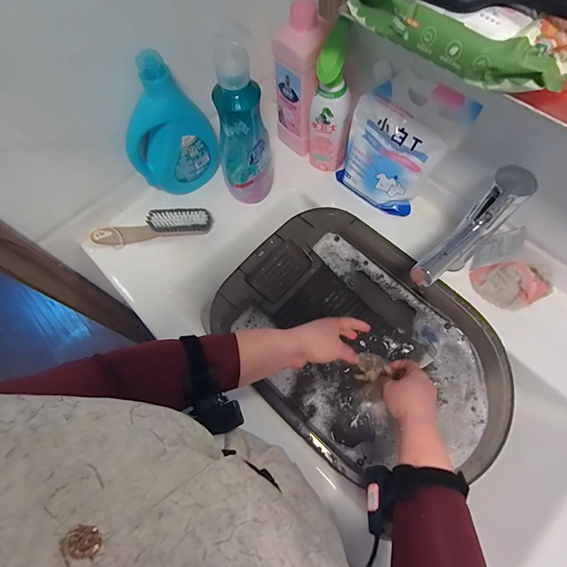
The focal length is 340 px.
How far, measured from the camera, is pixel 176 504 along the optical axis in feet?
0.671

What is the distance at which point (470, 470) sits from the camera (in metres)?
0.491

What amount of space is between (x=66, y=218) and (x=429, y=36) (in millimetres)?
594

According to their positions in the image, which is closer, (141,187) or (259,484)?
(259,484)

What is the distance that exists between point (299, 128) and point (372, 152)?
0.154m

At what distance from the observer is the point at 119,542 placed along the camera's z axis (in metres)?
0.181

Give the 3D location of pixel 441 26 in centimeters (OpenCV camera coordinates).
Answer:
(13.5, -22.0, 29.4)

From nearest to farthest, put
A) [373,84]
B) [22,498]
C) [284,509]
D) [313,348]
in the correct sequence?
[22,498] → [284,509] → [313,348] → [373,84]

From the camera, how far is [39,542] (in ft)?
0.553

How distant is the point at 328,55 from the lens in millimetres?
471

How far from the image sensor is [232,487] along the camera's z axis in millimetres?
226

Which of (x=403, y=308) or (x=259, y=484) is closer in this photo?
(x=259, y=484)

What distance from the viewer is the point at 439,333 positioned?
1.894ft

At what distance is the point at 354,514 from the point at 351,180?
51.8 centimetres

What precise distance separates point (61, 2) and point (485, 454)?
2.742 ft

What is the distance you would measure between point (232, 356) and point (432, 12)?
390mm

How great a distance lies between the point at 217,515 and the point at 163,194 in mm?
622

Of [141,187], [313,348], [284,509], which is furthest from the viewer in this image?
[141,187]

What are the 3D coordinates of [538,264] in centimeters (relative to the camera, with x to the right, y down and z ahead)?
(40.2, -2.9, 54.1)

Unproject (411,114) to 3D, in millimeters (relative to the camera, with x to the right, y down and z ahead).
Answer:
(189, -250, 508)

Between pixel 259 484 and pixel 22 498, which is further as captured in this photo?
pixel 259 484

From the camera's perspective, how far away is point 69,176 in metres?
0.564

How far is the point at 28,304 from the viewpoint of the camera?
1.790 m
